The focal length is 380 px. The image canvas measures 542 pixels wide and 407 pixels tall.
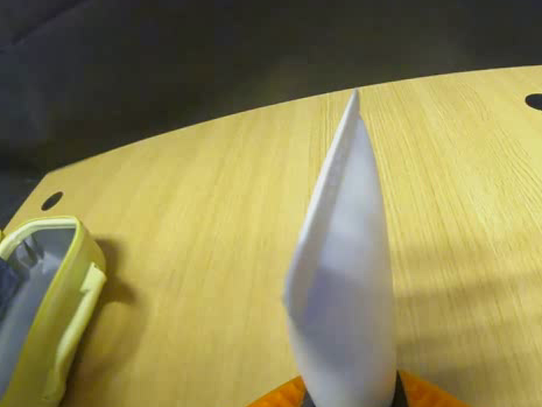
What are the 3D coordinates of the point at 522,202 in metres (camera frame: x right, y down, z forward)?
(0.232, -0.003, 0.290)

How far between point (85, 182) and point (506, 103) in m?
0.730

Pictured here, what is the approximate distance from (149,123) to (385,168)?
44.9 cm

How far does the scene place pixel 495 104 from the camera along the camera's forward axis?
0.424 m

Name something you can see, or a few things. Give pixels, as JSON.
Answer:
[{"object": "open suitcase", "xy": [25, 314]}, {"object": "white tube", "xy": [345, 286]}]

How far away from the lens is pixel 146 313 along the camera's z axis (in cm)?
35.1

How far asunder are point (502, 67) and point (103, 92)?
679 millimetres

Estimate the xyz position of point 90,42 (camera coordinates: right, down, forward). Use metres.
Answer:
(-0.304, -0.287, 0.500)

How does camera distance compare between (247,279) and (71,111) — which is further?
(71,111)

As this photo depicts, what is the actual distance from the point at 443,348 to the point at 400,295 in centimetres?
6.1

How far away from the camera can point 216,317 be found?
319 mm

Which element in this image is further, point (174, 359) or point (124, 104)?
point (124, 104)

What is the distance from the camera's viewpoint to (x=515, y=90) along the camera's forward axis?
0.435 metres

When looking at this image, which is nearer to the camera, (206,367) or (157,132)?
(206,367)

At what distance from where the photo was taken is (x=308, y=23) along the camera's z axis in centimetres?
47.7

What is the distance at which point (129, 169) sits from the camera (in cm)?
62.8

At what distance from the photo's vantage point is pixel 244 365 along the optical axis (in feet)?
0.888

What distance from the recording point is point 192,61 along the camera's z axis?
1.772 feet
